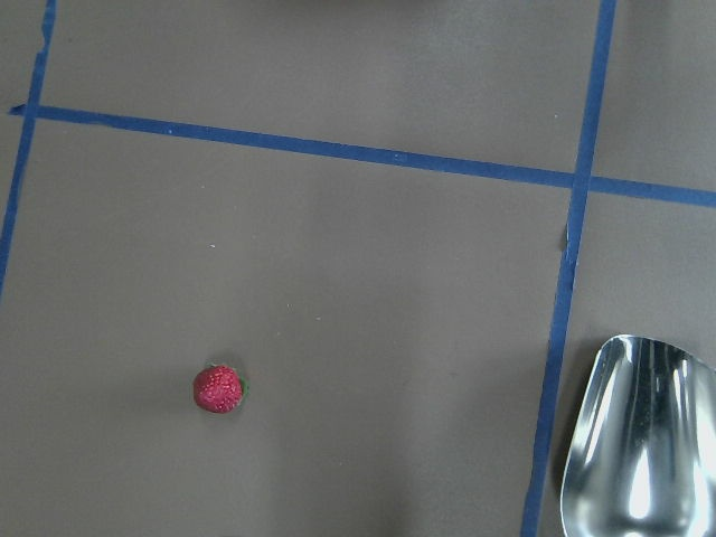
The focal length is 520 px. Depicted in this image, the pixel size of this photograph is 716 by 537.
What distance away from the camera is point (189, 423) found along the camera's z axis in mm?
360

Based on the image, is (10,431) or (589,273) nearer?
(589,273)

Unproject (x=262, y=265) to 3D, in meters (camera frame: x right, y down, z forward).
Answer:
(-0.068, -0.001, 0.360)

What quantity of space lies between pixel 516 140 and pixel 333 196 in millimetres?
127

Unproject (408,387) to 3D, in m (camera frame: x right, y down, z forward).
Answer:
(0.033, 0.081, 0.344)

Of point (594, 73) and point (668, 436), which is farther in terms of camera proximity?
point (594, 73)

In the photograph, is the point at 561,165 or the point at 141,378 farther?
the point at 141,378

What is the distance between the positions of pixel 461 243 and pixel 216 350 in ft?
0.604

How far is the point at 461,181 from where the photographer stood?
0.347 metres

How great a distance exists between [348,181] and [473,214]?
0.088m

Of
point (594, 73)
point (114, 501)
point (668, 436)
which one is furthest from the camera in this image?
point (114, 501)

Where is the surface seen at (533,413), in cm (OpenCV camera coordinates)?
(11.2, 9.5, 33.4)

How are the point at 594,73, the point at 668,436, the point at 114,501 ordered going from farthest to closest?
the point at 114,501, the point at 594,73, the point at 668,436

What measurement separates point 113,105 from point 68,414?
0.226 m

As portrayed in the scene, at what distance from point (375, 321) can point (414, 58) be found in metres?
0.182

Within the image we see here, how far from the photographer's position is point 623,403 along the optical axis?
317 mm

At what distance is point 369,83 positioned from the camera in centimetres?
35.7

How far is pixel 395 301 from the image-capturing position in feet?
1.142

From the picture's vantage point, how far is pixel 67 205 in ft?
1.241

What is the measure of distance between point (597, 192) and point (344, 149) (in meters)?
0.170

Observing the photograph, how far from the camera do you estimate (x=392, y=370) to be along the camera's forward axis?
346 millimetres

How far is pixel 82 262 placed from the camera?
37.5cm

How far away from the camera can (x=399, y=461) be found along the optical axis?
1.125 feet
